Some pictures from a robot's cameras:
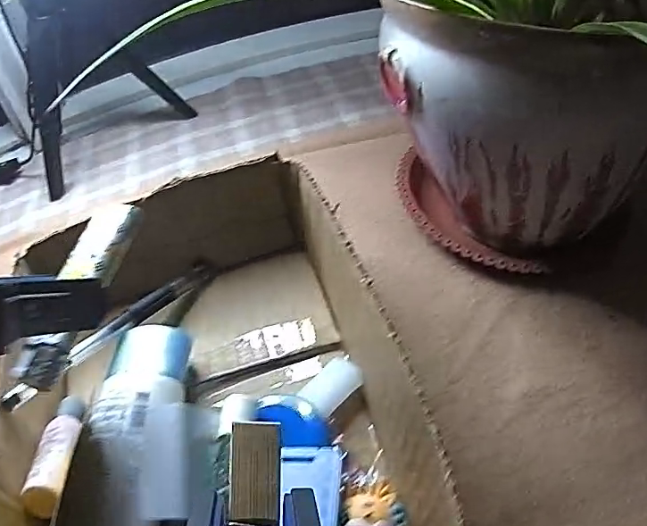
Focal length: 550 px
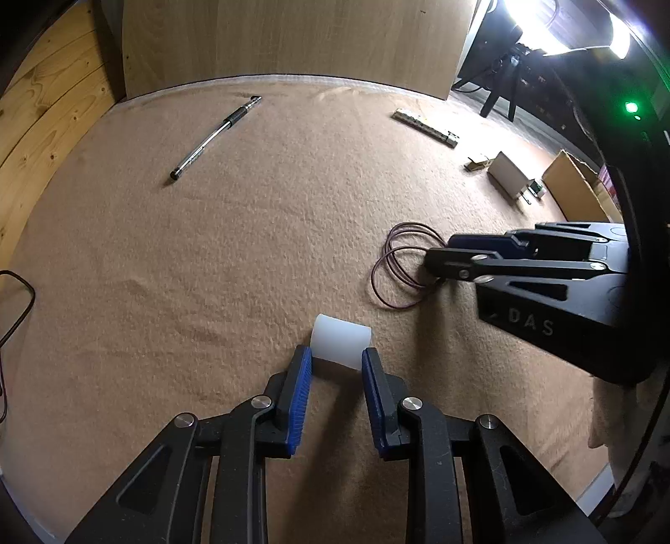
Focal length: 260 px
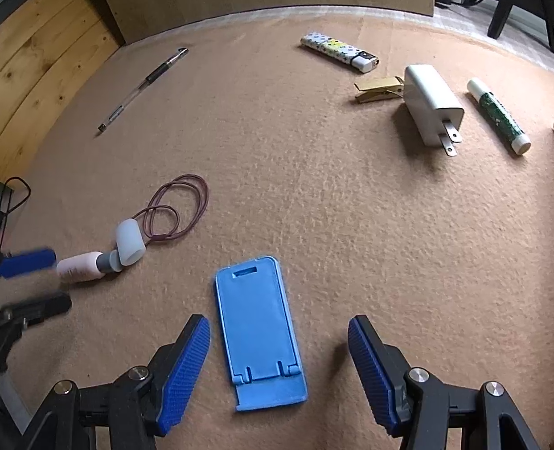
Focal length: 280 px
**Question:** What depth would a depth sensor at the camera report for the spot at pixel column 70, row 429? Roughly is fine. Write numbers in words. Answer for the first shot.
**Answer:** Two hundred thirty-four millimetres

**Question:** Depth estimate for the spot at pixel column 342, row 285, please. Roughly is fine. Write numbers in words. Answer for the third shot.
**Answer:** One hundred thirty-five millimetres

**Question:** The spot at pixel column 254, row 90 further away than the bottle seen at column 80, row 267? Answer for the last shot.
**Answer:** Yep

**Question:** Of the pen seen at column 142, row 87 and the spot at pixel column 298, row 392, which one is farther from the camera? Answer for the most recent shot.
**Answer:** The pen seen at column 142, row 87

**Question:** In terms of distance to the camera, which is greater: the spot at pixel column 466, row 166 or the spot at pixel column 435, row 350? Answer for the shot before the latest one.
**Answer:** The spot at pixel column 466, row 166

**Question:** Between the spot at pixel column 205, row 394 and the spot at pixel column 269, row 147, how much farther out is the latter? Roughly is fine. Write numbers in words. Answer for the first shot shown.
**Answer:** One hundred sixty-six millimetres

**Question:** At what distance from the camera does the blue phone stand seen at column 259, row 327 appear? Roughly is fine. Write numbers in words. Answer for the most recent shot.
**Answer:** One hundred thirty-one millimetres

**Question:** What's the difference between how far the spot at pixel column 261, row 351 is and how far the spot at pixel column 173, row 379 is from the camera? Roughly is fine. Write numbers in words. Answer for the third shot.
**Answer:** Fifty-five millimetres

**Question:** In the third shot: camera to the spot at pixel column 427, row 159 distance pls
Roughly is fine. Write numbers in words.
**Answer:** One hundred fifty-one millimetres

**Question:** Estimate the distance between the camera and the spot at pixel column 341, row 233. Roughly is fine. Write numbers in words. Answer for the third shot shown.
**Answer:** One hundred forty-six millimetres

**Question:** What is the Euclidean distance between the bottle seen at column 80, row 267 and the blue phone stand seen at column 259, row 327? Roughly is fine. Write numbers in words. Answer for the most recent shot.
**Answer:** One hundred forty-four millimetres

